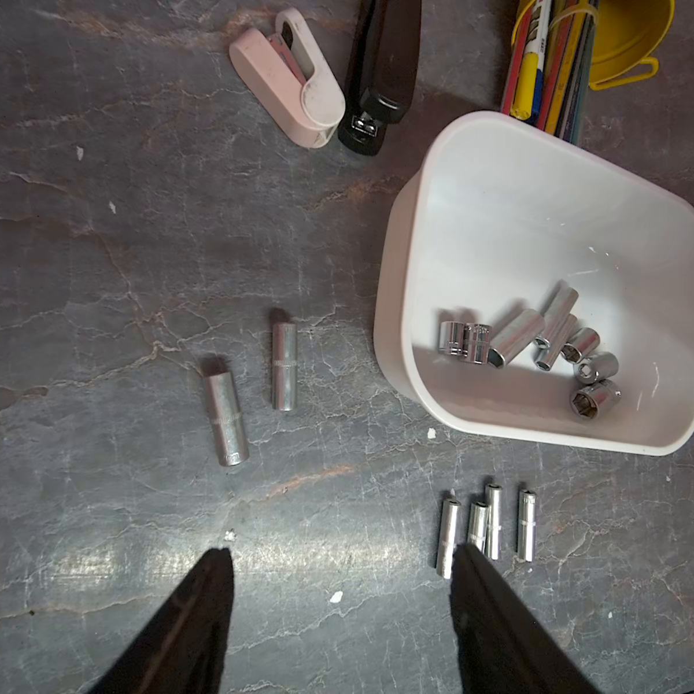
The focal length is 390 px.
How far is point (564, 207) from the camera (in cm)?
28.6
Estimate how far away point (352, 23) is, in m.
0.26
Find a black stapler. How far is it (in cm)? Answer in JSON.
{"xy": [388, 27], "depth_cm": 21.8}
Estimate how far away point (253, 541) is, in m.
0.23
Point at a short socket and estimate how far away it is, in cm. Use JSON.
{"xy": [597, 396], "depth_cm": 30.2}
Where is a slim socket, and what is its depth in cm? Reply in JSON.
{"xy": [284, 331], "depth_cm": 22.8}
